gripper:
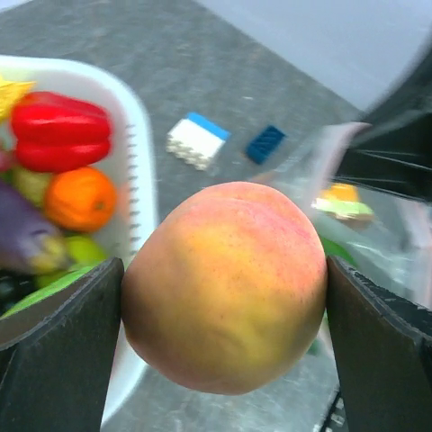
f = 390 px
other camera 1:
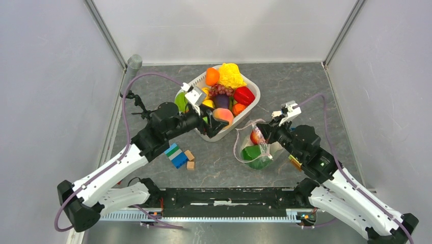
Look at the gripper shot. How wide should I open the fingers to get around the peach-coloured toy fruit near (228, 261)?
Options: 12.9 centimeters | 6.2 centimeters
6.2 centimeters
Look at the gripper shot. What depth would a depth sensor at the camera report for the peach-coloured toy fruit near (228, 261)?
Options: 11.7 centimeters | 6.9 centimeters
11.7 centimeters
